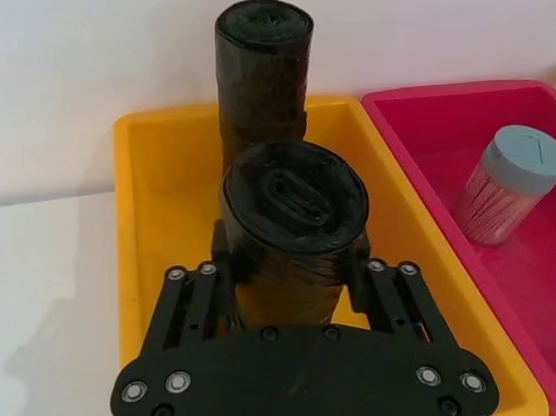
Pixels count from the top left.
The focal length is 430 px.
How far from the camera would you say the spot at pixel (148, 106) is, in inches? About 12.8 inches
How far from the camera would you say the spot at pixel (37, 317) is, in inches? About 11.2 inches
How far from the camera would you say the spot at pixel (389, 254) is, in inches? About 12.5 inches
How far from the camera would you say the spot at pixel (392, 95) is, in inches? About 14.2 inches
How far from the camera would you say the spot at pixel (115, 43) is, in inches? About 11.0 inches
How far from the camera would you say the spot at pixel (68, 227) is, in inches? About 13.2 inches
